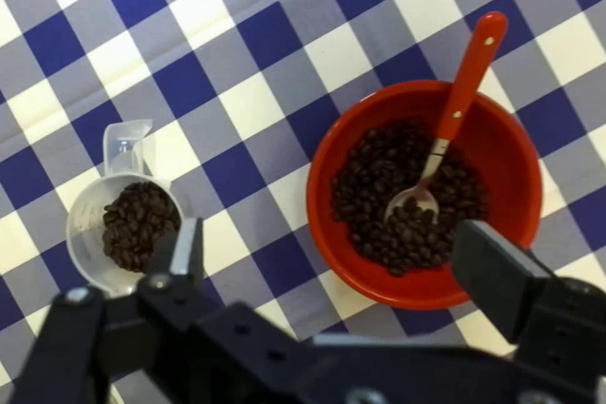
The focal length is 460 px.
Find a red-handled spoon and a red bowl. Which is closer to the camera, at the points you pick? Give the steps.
Red-handled spoon: pixel (471, 70), depth ≈ 29.6 cm
Red bowl: pixel (511, 177), depth ≈ 33.2 cm
Comparison: 29.6 < 33.2
Closer: red-handled spoon
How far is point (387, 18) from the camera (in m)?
0.369
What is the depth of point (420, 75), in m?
0.370
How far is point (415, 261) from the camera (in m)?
0.360
